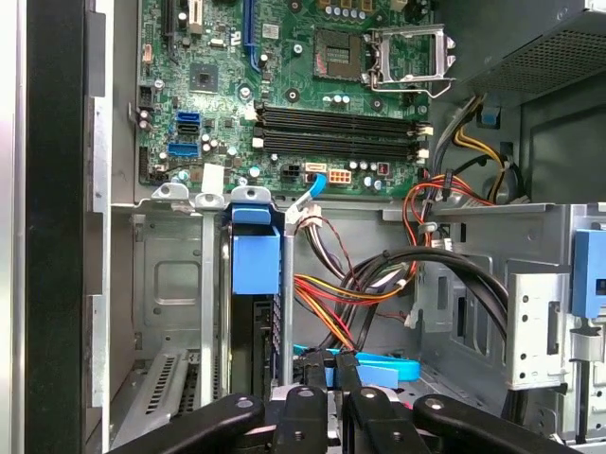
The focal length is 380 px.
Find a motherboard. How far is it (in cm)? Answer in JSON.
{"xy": [253, 89], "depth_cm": 30.5}
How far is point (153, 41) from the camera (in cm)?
28.8
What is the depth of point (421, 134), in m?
0.324
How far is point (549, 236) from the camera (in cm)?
21.1
